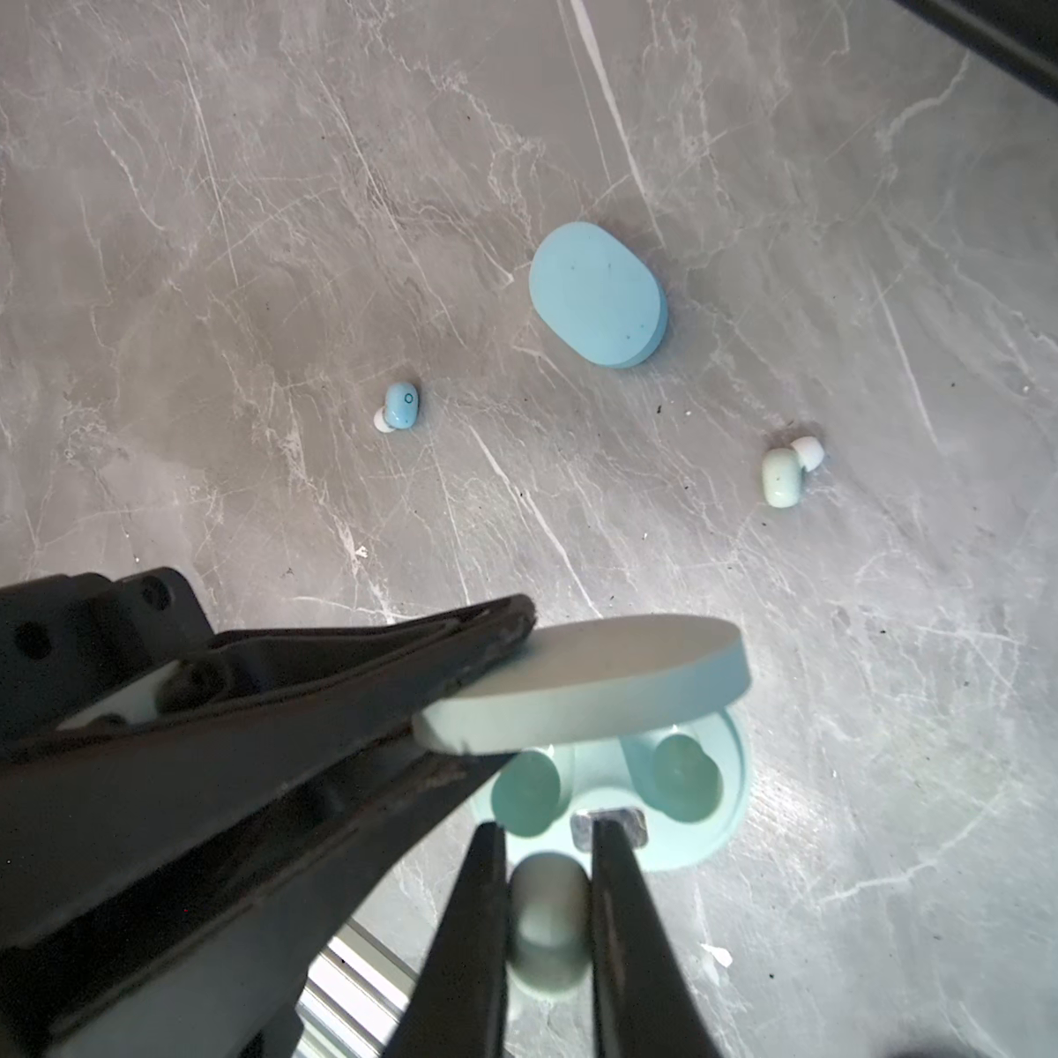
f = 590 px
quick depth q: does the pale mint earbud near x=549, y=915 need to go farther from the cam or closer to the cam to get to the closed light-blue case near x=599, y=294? farther
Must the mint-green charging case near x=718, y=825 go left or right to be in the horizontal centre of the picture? left
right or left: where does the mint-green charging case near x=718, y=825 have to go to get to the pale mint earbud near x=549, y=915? left
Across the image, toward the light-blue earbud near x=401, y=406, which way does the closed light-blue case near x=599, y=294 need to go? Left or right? left
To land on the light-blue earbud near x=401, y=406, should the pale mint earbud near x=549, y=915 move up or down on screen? up
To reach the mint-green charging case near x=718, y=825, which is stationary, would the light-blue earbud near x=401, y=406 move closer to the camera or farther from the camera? closer
